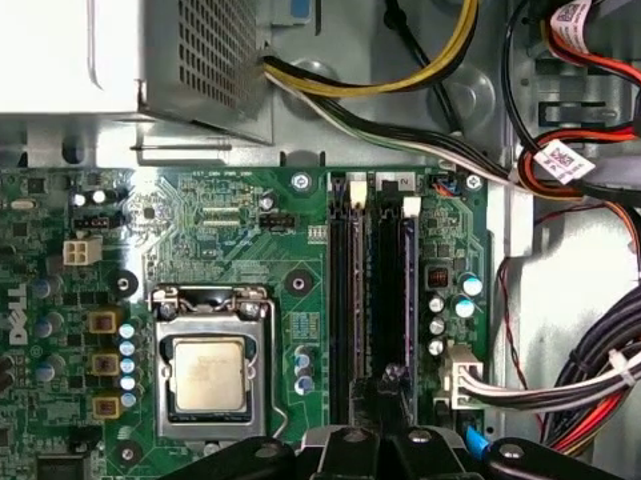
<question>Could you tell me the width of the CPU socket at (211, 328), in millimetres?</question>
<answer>Something like 47 mm.</answer>
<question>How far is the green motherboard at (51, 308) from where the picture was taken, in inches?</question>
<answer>It's 9 in away.</answer>
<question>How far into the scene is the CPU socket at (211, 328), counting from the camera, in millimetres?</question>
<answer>Its depth is about 221 mm.</answer>
